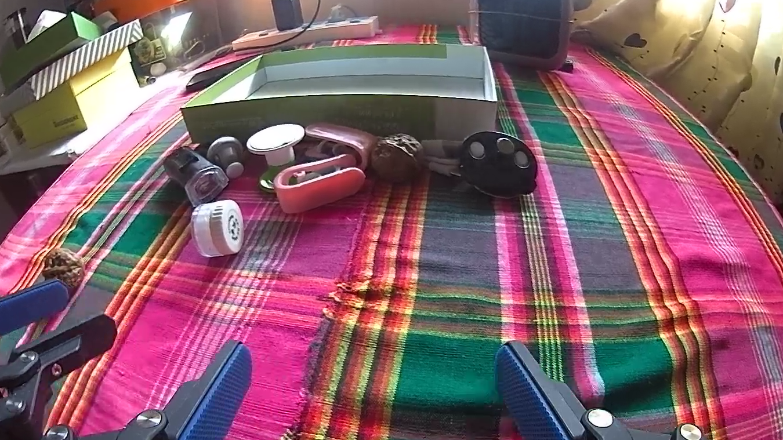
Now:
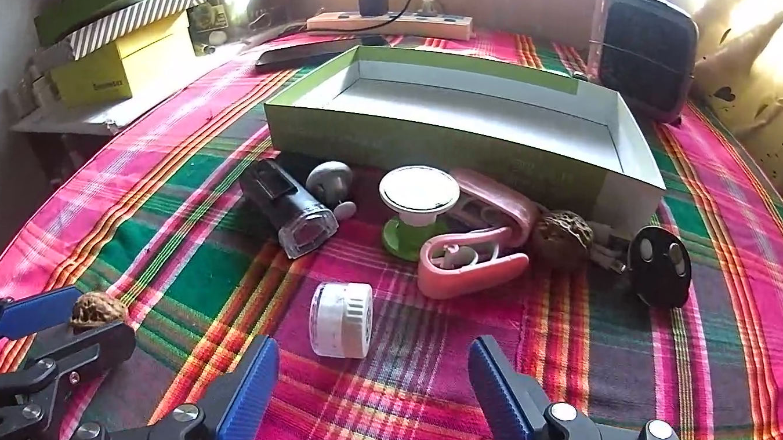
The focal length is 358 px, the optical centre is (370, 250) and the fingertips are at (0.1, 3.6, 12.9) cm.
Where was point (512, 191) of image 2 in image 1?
[357, 130]
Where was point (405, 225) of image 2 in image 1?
[271, 167]
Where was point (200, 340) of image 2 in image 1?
[132, 270]
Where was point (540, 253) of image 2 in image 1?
[374, 167]
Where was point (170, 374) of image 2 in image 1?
[110, 295]
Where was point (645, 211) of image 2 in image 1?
[484, 125]
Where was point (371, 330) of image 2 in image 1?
[241, 236]
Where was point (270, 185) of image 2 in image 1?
[180, 160]
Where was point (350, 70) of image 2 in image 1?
[256, 75]
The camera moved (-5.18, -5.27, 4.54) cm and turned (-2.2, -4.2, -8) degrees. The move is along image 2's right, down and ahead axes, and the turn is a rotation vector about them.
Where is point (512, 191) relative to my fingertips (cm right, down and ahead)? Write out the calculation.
In image 1: (357, 130)
Lens distortion: too large to triangulate
Depth ~ 16.1 cm
Right of the camera ~ 6.8 cm
Down from the camera ~ -2.8 cm
From the fingertips = (right, down, depth) - fingertips = (6.8, -2.8, 16.1) - (0.1, 3.6, 12.9) = (6.7, -6.4, 3.2) cm
Between the fingers? no
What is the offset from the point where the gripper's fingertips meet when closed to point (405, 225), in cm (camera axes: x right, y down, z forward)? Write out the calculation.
In image 1: (271, 167)
Lens distortion: small
With the camera's turn undone = (271, 167) rotated by (2.2, 4.2, 8) degrees = (311, 143)
Disparity in x = 311 - 405 = -94 px
Pixels from centre = 311 - 370 = -59 px
Depth = (focal length * move right - pixels from centre * move ahead) / disparity = (358 * (-5.18) - (-59) * 4.54) / (-94) = (-1854.44 - (-267.86)) / (-94) = -1586.58 / (-94) = 16.9 cm
Right of the camera = (x - centre x) * depth / focal length = (405 - 370) * 16.9 / 358 = 1.7 cm
Down from the camera = (y - centre y) * depth / focal length = (225 - 250) * 16.9 / 358 = -1.2 cm
From the fingertips = (right, down, depth) - fingertips = (1.7, -1.2, 16.9) - (0.1, 3.6, 12.9) = (1.6, -4.8, 4.0) cm
Between the fingers? no
